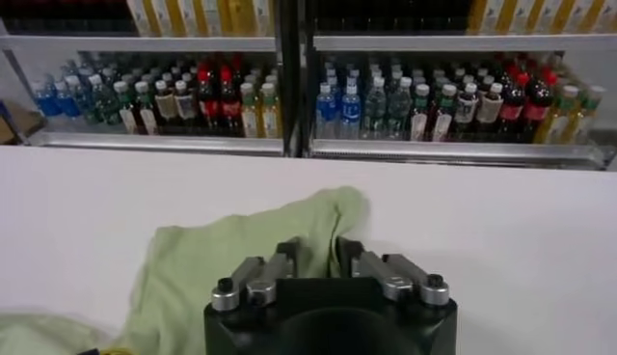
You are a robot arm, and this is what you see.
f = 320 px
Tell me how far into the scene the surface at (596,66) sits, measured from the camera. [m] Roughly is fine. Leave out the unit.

0.90

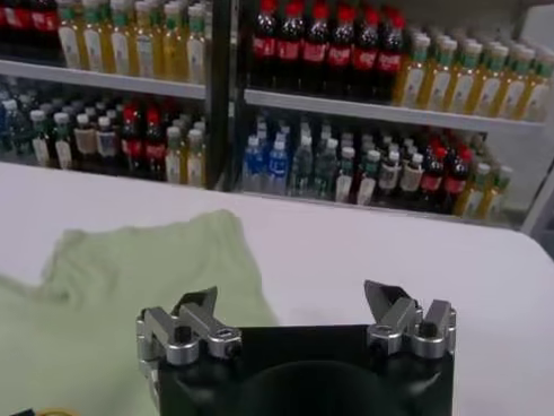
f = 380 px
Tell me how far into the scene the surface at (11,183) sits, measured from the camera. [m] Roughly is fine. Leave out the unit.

0.41

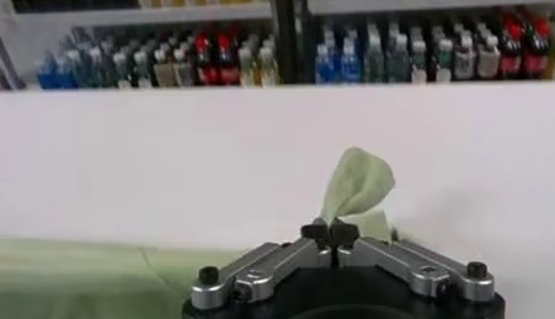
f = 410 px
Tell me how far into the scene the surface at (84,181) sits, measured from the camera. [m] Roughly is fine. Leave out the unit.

0.44

